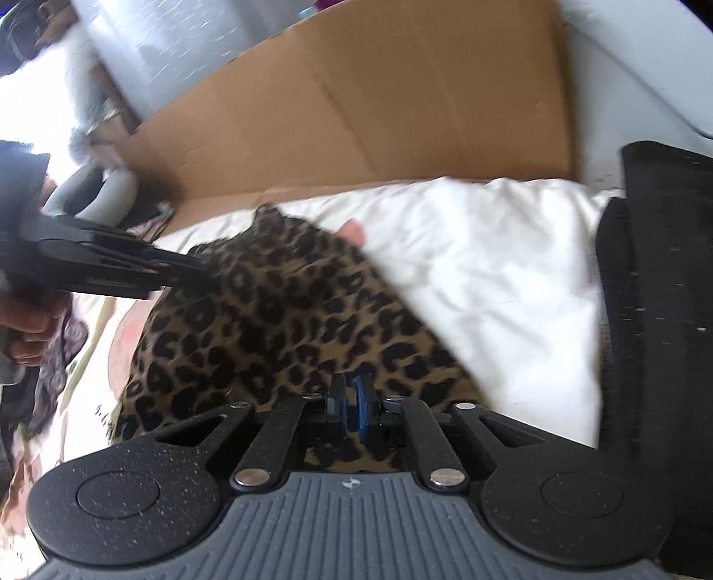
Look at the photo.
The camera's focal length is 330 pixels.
(1) Quick one: point <140, 235> nearer the lens than point <372, 436>? Return a boolean.
Solution: false
(2) Any idea how far point <252, 486> is from point <372, 436>?
Solution: That's roughly 2.1 inches.
(3) What depth does the camera see point <624, 283> at?
Solution: I'd estimate 6.0 inches.
(4) What's the range from the camera to point <305, 111>?
Solution: Depth: 13.3 inches.
(5) checking depth order, point <551, 413> or point <474, 105> nearer the camera?
Solution: Point <551, 413> is in front.
